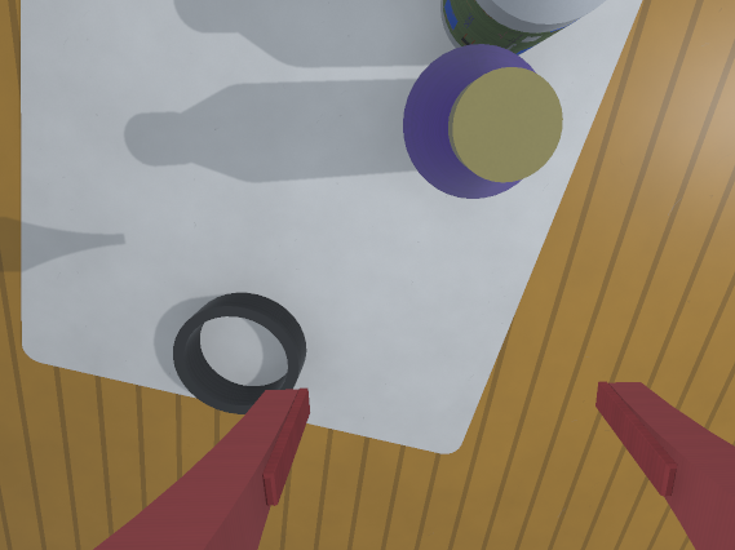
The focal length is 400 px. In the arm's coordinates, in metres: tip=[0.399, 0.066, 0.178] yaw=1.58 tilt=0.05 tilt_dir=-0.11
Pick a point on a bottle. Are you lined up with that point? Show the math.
Bottle: pixel (483, 122)
Going straight down, the gripper lands at: (421, 206)
Error right in the picture ≈ 0.012 m
Error up in the picture ≈ 0.057 m
Picture right, in the arm's axes = (cos(yaw), sin(yaw)) = (cos(1.58), sin(1.58)) = (-0.009, 1.000)
Picture up, in the arm's axes = (-sin(yaw), cos(yaw)) = (-1.000, -0.009)
Move = error right * picture right + error up * picture up = 0.012 * (-0.009, 1.000) + 0.057 * (-1.000, -0.009) = (-0.057, 0.011) m
New position = tip + move = (0.399, 0.066) + (-0.057, 0.011) = (0.342, 0.077) m
Distance to move = sqrt((-0.057)^2 + 0.011^2) = 0.058 m
Lined up (within 0.02 m)? 0.058 >= 0.02, so no
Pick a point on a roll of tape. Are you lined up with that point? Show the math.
Roll of tape: pixel (215, 382)
Going straight down, the gripper lands at: (421, 206)
Error right in the picture ≈ -0.165 m
Error up in the picture ≈ -0.136 m
Picture right, in the arm's axes = (cos(yaw), sin(yaw)) = (cos(1.58), sin(1.58)) = (-0.009, 1.000)
Picture up, in the arm's axes = (-sin(yaw), cos(yaw)) = (-1.000, -0.009)
Move = error right * picture right + error up * picture up = -0.165 * (-0.009, 1.000) + (-0.136) * (-1.000, -0.009) = (0.137, -0.164) m
New position = tip + move = (0.399, 0.066) + (0.137, -0.164) = (0.536, -0.098) m
Distance to move = sqrt(0.137^2 + (-0.164)^2) = 0.214 m
Lined up (within 0.02 m)? 0.214 >= 0.02, so no
